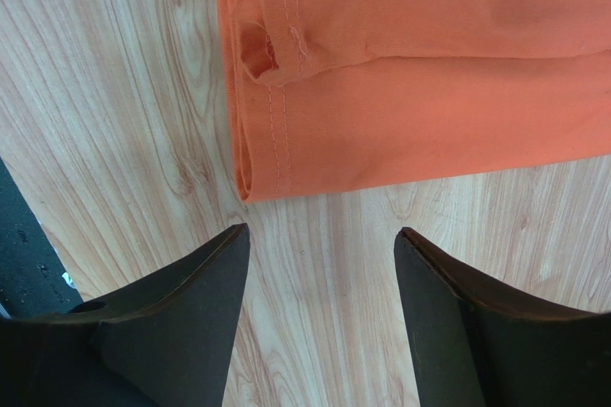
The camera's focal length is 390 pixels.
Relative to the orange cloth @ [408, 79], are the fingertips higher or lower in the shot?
Lower.
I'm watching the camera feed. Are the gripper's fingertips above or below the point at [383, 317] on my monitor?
Above.
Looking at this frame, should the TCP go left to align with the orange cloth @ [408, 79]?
No.
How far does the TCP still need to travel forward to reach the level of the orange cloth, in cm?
6.9
